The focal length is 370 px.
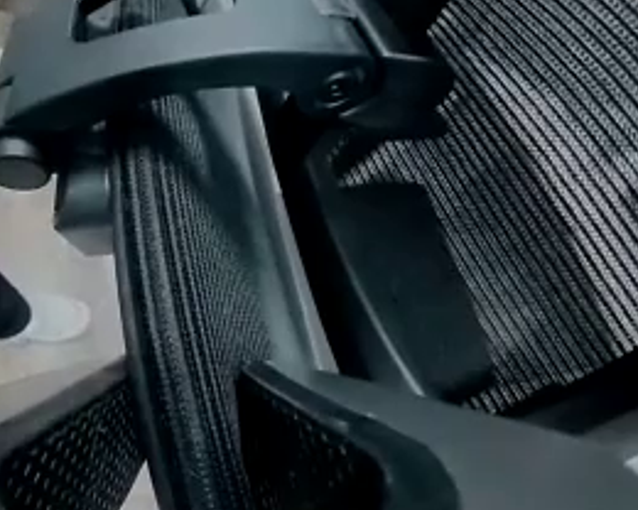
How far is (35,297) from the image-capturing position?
684 mm

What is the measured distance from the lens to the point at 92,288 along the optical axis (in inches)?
31.35

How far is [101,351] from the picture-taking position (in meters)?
0.76

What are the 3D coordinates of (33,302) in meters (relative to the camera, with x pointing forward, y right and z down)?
(0.678, -0.621, 0.140)

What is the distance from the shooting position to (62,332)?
0.70m

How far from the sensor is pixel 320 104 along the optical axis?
12.6 centimetres

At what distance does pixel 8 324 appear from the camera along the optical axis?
22.58 inches

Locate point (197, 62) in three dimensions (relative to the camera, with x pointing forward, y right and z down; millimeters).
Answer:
(94, -33, -56)

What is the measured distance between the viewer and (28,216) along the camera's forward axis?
29.08 inches

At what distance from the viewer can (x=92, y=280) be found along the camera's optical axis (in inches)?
31.54

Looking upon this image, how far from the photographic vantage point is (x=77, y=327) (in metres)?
0.73
